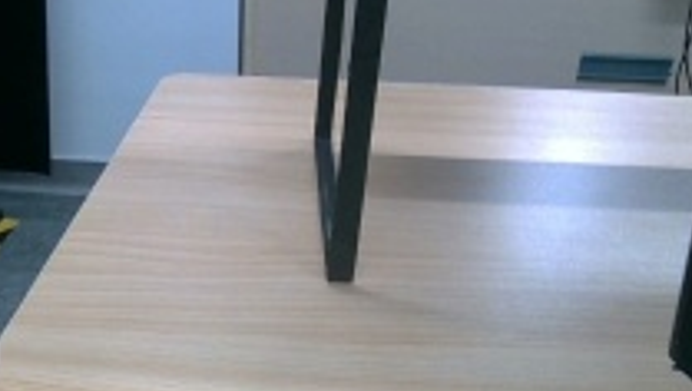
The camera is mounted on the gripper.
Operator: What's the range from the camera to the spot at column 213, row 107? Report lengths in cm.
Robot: 59.5
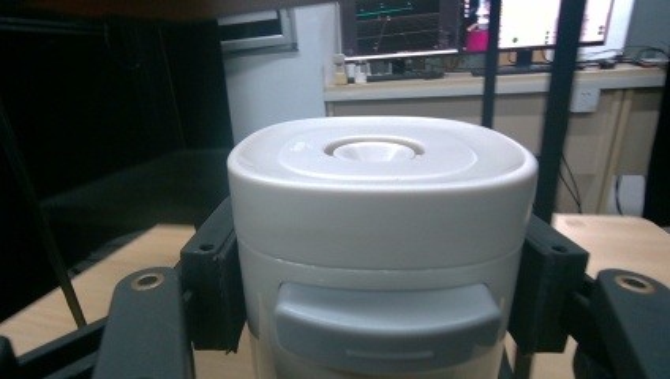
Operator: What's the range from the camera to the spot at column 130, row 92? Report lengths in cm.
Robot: 147.0
